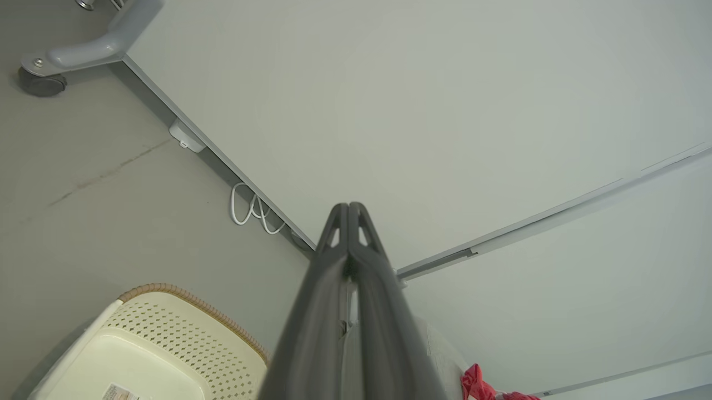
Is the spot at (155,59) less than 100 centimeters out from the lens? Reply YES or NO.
YES

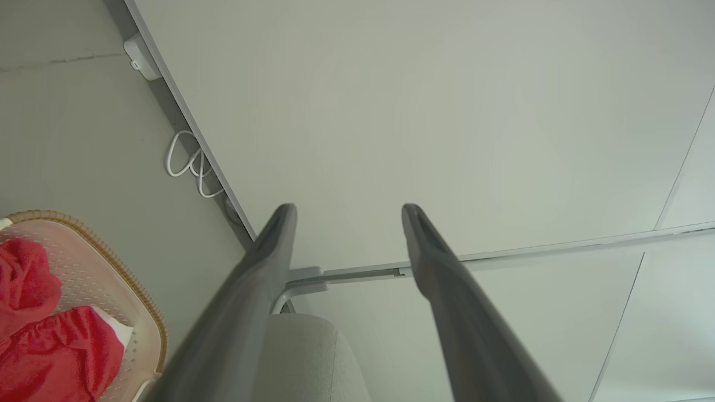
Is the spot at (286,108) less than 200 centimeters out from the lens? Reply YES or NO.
YES

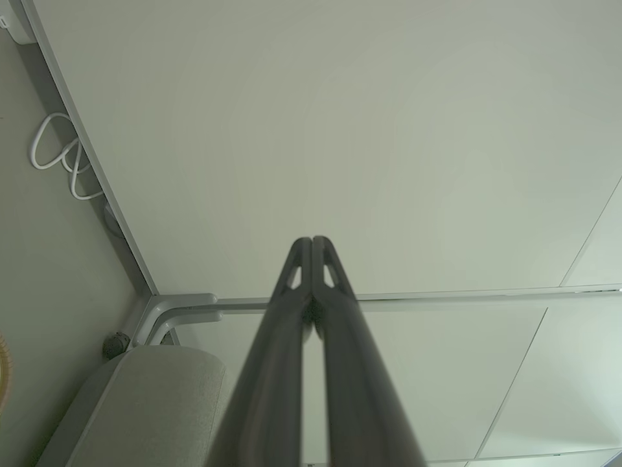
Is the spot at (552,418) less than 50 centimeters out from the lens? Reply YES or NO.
NO

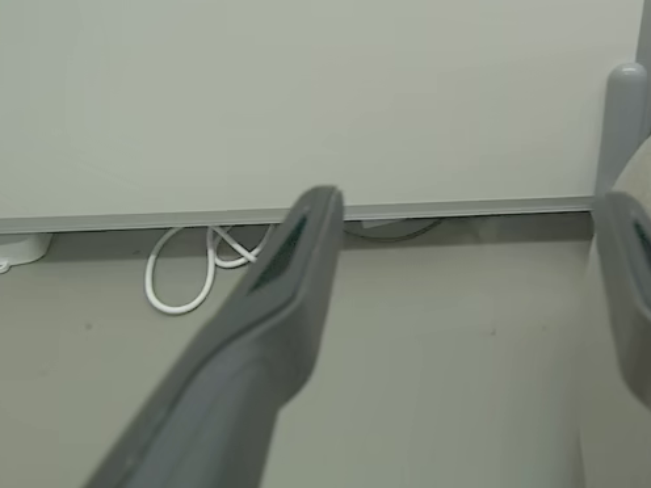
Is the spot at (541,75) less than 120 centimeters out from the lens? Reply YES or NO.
YES

